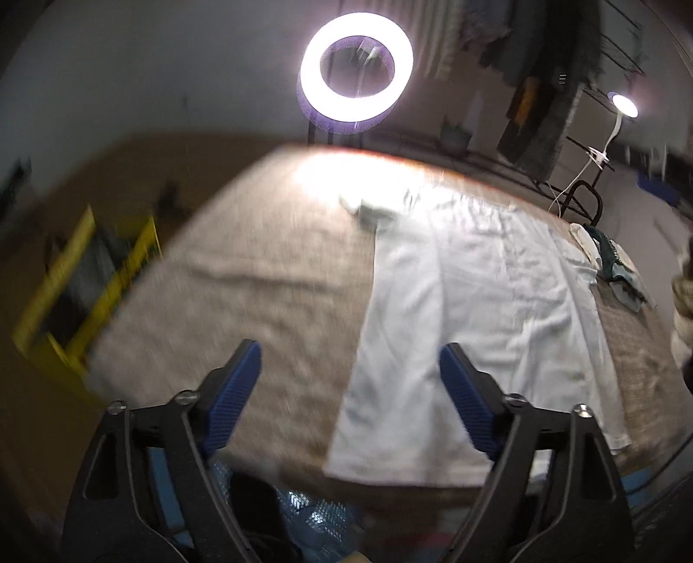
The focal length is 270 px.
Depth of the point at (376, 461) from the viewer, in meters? about 0.173 meters
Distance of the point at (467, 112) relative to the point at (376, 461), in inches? about 63.5 inches
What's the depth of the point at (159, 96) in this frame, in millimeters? about 1378 millimeters
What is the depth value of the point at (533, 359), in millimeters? about 243 millimeters
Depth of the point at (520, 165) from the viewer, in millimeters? about 837 millimeters
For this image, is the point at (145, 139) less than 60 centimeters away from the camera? no
